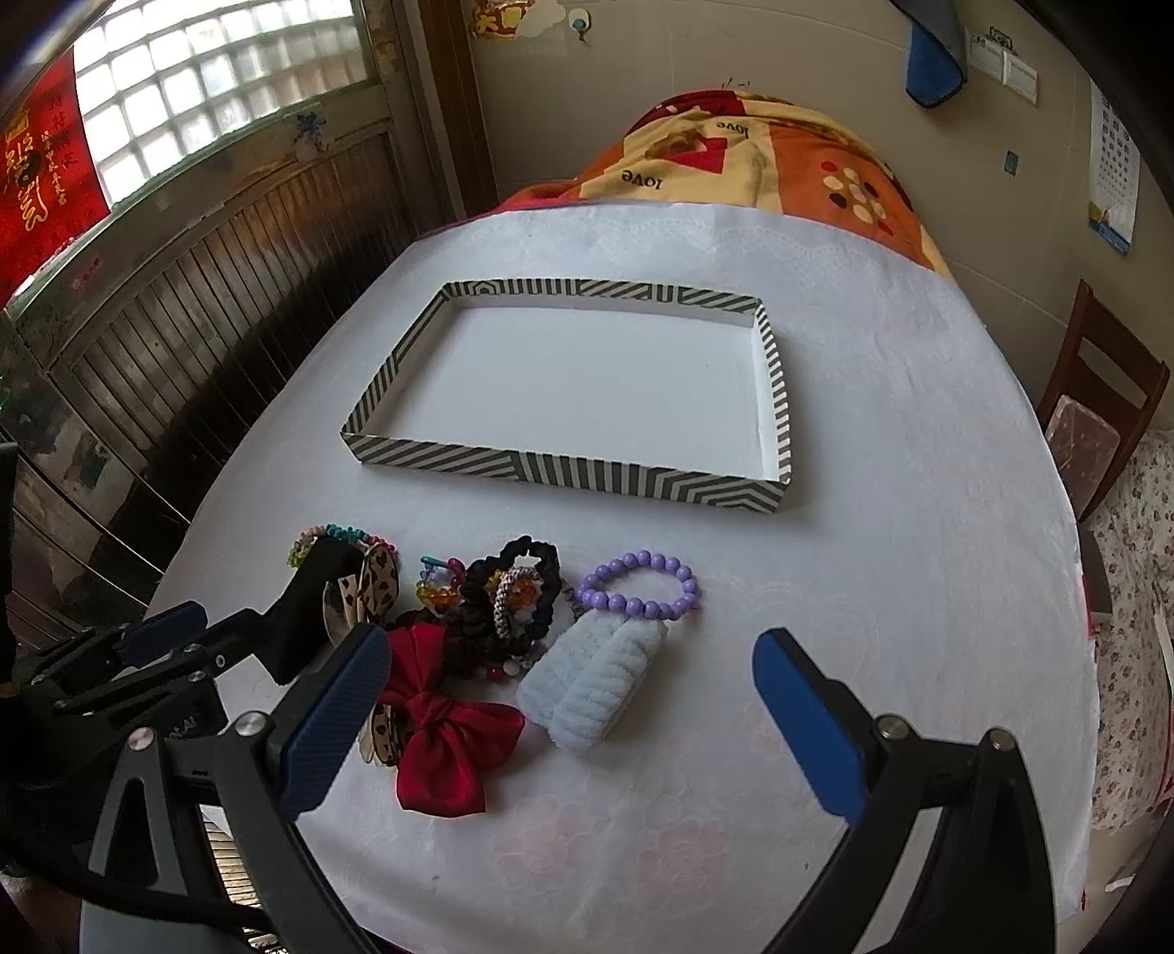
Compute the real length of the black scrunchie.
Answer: 0.080 meters
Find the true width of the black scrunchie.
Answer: 0.053 meters
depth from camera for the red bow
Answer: 0.203 meters
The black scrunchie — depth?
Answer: 0.237 meters
